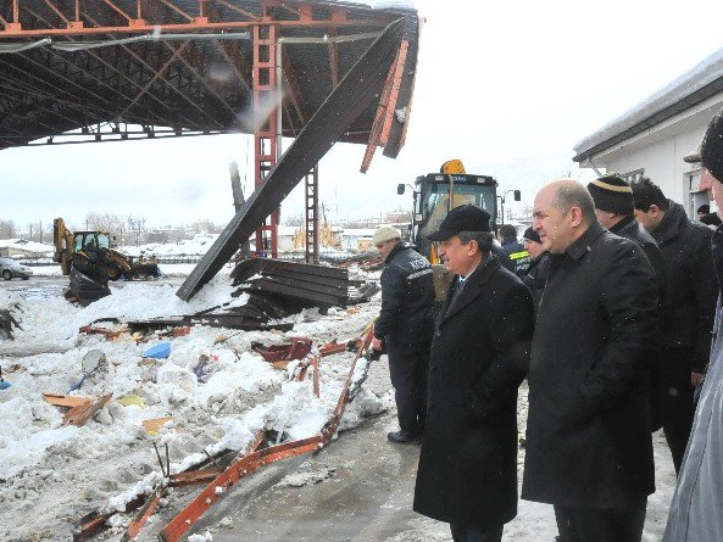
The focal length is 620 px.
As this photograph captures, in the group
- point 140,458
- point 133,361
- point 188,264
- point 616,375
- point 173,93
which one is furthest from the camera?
point 188,264

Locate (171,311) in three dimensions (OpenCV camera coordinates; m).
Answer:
(-3.92, 0.83, 12.84)

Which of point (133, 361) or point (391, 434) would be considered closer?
point (391, 434)

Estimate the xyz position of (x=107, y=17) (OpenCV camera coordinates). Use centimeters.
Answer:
(-692, -693, 1704)

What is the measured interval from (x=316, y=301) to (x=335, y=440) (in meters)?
7.85

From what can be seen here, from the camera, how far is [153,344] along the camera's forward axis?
10.3 metres

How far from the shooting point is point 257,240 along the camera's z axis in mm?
15763

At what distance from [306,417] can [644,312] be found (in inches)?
153

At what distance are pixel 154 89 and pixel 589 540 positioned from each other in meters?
20.8

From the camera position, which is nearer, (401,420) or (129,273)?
(401,420)

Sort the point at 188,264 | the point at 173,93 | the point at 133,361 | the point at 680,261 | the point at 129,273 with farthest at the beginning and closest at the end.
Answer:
1. the point at 188,264
2. the point at 129,273
3. the point at 173,93
4. the point at 133,361
5. the point at 680,261

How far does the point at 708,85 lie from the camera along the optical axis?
19.8ft

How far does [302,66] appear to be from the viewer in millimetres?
18693

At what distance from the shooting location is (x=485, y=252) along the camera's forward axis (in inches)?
123

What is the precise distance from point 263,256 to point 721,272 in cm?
1366

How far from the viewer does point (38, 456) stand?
5117 mm

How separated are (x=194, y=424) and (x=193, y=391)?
1.05 metres

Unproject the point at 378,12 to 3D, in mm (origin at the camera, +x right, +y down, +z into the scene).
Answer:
(374, -5639, 13503)

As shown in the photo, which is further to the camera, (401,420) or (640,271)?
(401,420)

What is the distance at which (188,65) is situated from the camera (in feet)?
56.1

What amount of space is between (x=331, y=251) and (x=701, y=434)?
163 feet

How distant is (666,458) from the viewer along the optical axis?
468 cm

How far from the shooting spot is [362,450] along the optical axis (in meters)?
5.36
